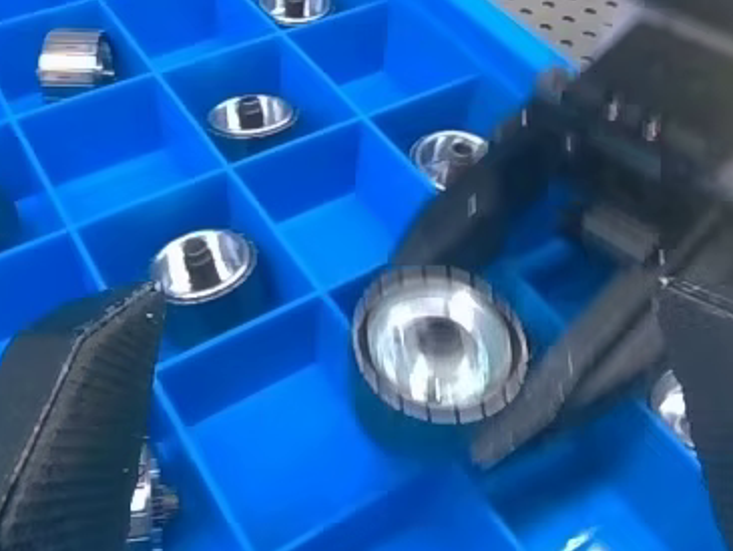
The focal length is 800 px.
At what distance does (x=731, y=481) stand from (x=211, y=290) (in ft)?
0.554

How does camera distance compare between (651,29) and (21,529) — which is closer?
(21,529)

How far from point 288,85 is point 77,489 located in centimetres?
24.6

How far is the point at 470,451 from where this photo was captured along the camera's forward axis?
179mm

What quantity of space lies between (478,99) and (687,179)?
0.369 feet

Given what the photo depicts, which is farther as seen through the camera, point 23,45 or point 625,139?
point 23,45

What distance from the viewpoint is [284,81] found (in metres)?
0.301

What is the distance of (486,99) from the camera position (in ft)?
0.931

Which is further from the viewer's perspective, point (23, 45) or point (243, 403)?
point (23, 45)

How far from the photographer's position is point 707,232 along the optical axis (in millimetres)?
189

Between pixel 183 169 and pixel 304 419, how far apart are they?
0.358ft

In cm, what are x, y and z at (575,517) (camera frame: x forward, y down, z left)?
(21.6, 6.5, -5.5)

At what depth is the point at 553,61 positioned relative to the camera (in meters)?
0.265

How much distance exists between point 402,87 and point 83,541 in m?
0.275

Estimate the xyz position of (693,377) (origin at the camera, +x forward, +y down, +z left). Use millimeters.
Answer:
(96, 12, -39)

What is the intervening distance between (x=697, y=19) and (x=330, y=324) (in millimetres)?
118

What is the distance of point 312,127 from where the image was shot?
0.961ft

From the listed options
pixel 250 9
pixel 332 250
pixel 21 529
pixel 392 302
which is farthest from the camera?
pixel 250 9

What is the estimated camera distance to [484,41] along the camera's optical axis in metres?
0.278

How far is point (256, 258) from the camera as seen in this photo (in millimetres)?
238

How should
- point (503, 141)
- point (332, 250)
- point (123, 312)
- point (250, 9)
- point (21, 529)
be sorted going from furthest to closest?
point (250, 9)
point (332, 250)
point (503, 141)
point (123, 312)
point (21, 529)

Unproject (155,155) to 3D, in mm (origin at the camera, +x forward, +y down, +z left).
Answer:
(292, -45, 80)

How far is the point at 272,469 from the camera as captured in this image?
217mm
